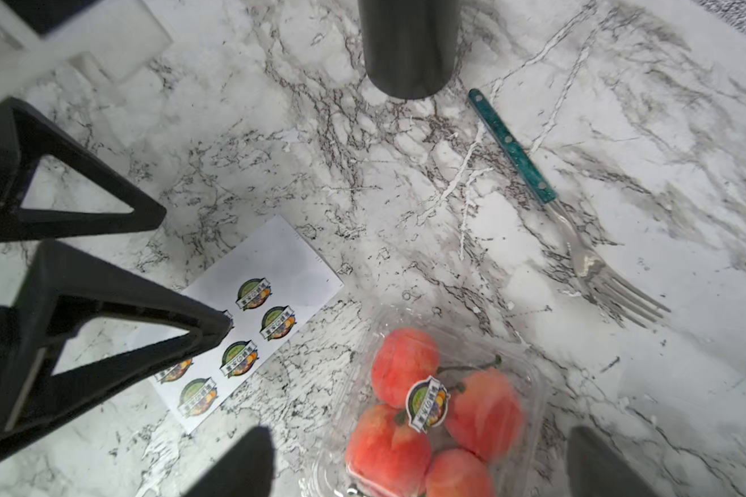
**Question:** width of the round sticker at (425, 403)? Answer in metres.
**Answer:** ~0.024 m

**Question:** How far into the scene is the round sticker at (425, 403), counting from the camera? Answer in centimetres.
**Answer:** ~19.6 cm

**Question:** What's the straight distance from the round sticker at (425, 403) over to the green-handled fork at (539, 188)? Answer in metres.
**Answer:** ~0.174 m

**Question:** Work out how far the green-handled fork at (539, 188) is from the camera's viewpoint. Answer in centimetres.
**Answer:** ~29.2 cm

